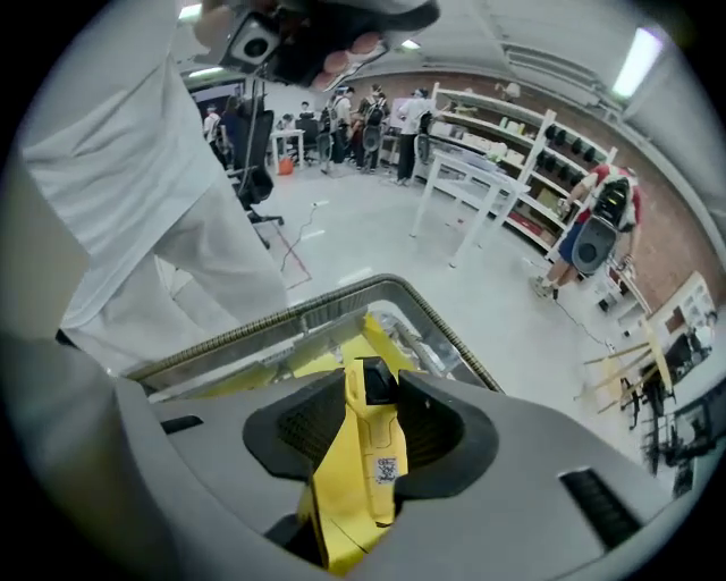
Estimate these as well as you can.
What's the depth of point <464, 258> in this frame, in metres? 1.504
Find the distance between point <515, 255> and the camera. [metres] 1.738
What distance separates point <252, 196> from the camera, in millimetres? 1018
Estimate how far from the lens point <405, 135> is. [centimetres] 206.6
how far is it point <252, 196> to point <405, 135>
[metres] 2.413
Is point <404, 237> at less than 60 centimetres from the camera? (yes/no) no
